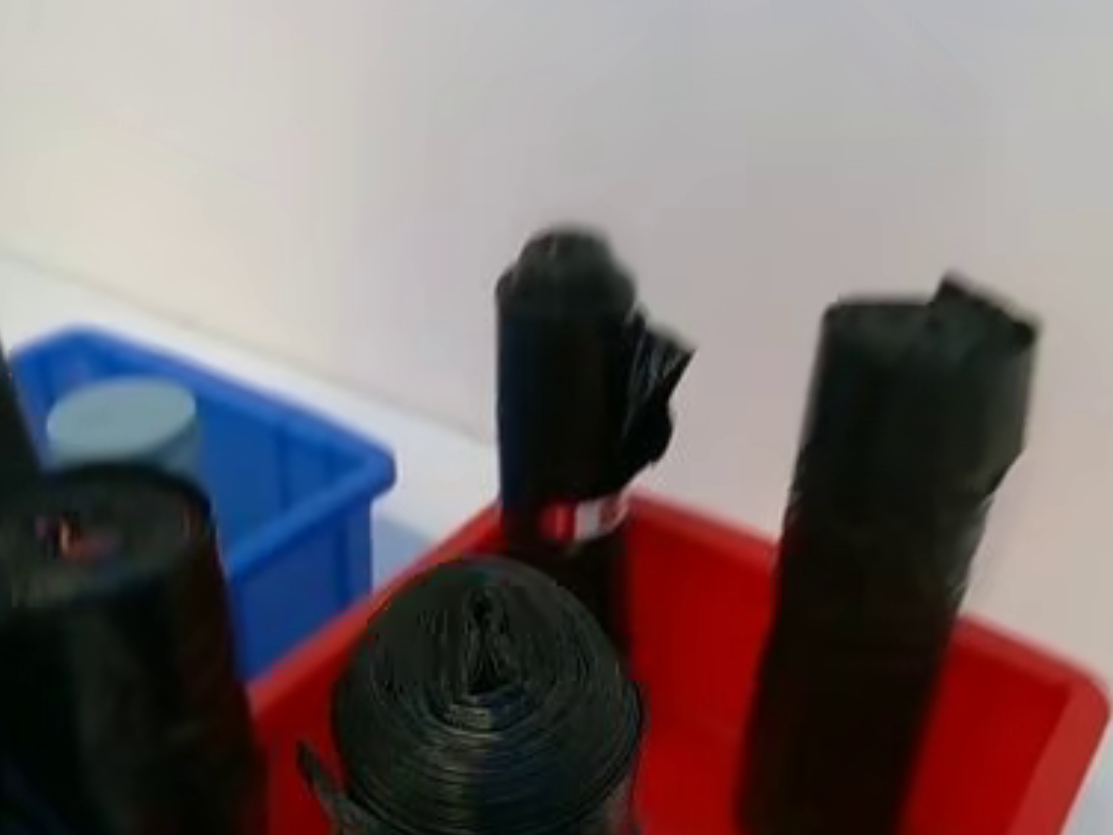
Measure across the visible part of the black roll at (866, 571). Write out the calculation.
Actual size ≈ 4.4 cm
Opposite edges: (778, 554), (964, 590)
Size in the image = √((964 - 778)² + (590 - 554)²) = 189 px
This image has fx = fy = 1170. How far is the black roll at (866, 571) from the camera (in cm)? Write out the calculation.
Distance from the camera = focal length · actual size / size in the image = 1170 · 4.4 / 189 = 27.2 cm
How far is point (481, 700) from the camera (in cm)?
13.3
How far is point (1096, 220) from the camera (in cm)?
34.0
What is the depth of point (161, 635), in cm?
19.1
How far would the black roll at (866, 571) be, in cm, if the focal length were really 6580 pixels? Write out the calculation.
Distance from the camera = focal length · actual size / size in the image = 6580 · 4.4 / 189 = 153.2 cm
